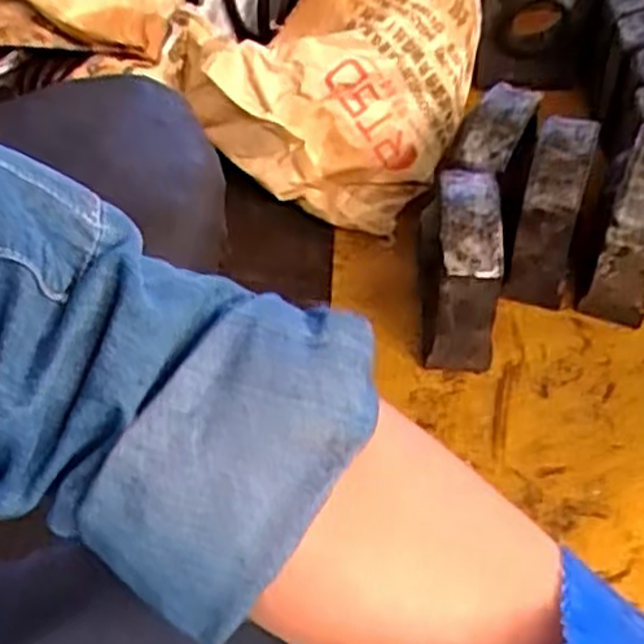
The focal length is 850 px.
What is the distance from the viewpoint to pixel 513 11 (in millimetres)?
1395

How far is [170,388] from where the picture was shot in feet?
0.846

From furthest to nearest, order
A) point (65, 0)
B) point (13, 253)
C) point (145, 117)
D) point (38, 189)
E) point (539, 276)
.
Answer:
point (65, 0)
point (539, 276)
point (145, 117)
point (38, 189)
point (13, 253)

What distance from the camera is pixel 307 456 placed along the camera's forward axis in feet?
0.817

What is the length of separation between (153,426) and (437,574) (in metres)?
0.094

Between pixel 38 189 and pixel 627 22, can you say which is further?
pixel 627 22

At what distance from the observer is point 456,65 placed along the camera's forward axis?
1238 mm

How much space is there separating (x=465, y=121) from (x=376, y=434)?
87.3 centimetres

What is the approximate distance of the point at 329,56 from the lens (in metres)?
1.204

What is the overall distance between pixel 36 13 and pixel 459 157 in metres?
0.618

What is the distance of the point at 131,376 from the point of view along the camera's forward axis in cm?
25.6

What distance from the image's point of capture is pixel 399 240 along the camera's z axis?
3.865 ft

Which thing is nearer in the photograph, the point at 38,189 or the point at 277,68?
the point at 38,189

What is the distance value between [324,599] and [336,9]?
125.9 cm

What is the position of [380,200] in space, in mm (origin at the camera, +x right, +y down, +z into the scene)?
(83, -175, 1224)

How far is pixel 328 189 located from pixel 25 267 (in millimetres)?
1013

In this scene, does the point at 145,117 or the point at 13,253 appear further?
the point at 145,117

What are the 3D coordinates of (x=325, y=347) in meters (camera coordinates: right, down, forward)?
(0.001, 0.008, 0.269)

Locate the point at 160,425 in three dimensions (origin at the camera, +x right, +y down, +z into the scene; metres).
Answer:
(-0.049, 0.031, 0.254)

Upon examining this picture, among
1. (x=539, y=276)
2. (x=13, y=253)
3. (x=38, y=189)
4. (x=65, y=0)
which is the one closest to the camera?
(x=13, y=253)

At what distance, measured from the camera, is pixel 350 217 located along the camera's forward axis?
1207 mm

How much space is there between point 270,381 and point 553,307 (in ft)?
2.789

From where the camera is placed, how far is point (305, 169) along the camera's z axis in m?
1.225
